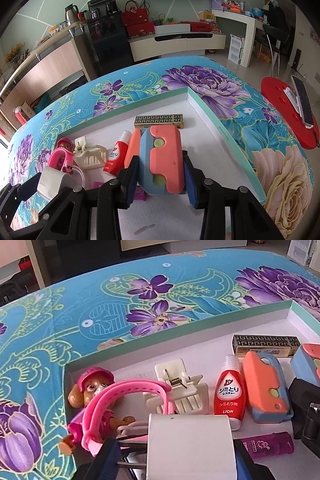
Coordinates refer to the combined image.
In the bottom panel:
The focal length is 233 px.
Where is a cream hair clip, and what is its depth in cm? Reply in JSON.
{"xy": [178, 387], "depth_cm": 17.0}
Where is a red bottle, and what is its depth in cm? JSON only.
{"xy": [229, 393], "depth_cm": 19.3}
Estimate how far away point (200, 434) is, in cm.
11.0
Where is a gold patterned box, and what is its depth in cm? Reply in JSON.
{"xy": [267, 344], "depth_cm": 23.7}
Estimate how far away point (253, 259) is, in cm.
39.2
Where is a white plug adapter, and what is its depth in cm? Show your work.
Pixel: (189, 455)
Edges: (147, 456), (235, 456)
Size in pixels = 235 - 147 = 88 px
Actual size: about 4.1 cm
Depth = focal length * actual size / size in pixels = 233 * 4.1 / 88 = 10.9 cm
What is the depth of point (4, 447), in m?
0.183
